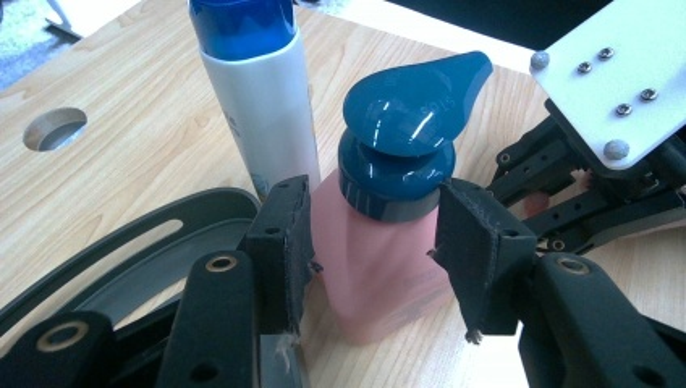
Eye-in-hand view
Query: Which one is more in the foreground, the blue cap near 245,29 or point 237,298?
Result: point 237,298
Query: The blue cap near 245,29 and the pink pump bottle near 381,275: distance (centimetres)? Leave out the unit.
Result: 9.4
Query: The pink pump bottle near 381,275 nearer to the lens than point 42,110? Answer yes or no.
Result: Yes.
